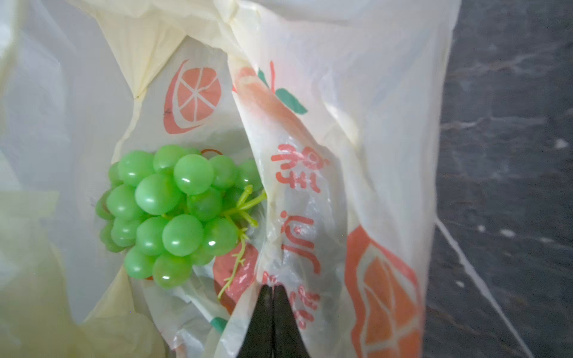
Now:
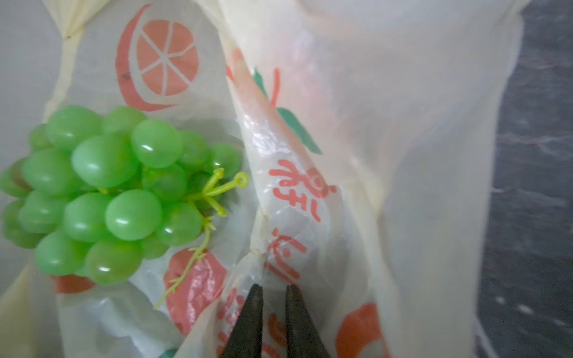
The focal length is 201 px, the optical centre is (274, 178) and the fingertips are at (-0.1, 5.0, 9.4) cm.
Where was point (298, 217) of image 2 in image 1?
[301, 195]
